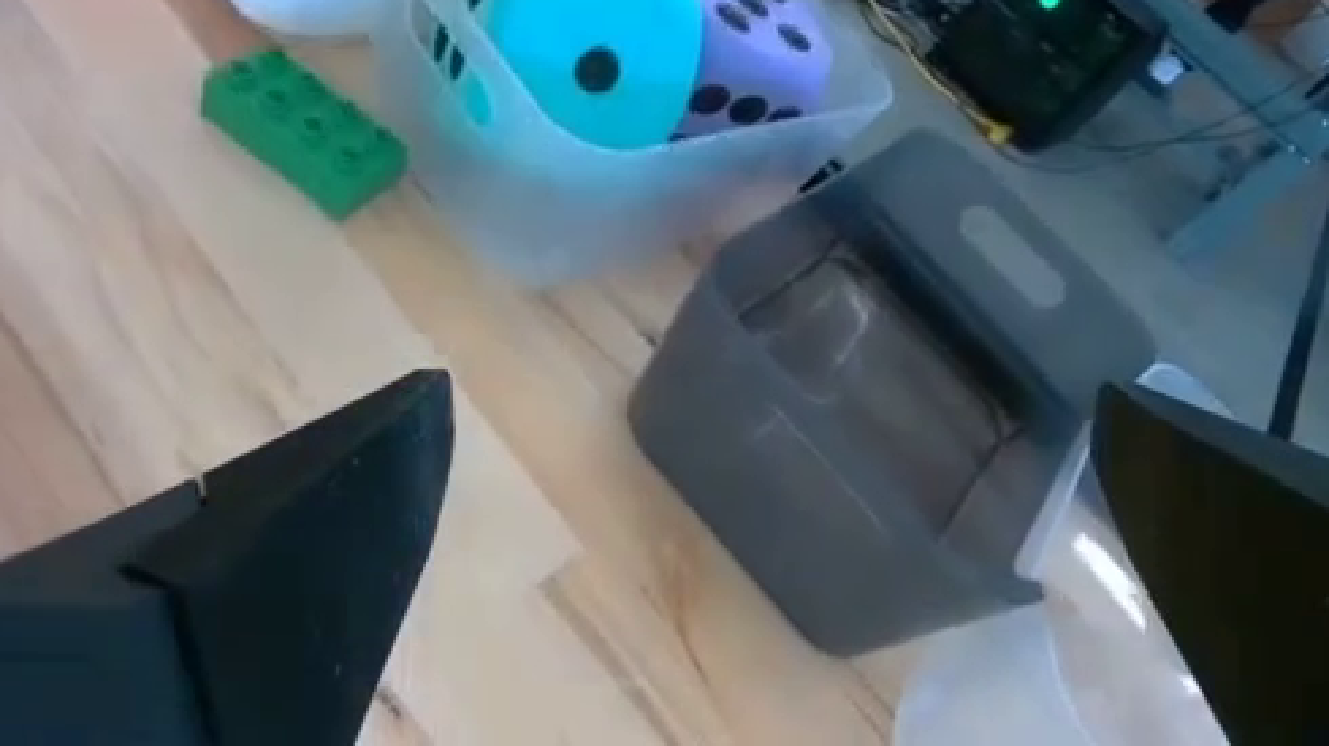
What width must the gripper clear to close on the green brick? Round it. Write numbers in words. Three centimetres.
What is the distance between the green brick at (269, 104) and the teal die at (589, 14), measured point to point? Round it. Write numbers in words. Eleven centimetres.
What's the real length of the green brick, longest dimension? Round it. Write numbers in words. Seven centimetres.
Depth comparison between the green brick and the grey bin: which is farther? The grey bin.
